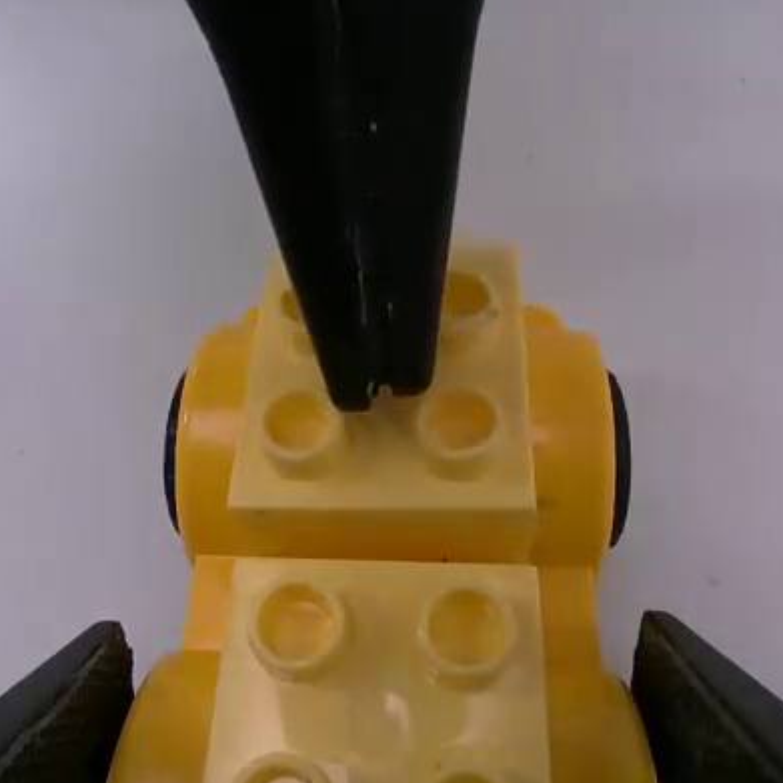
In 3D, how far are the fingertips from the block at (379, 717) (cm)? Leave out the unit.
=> 2.5
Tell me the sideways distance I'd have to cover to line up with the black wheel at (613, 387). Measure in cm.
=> right: 3.0
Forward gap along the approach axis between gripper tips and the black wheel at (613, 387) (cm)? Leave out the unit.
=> 2.2
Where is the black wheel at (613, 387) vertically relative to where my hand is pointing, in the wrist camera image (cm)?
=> up: 2.6
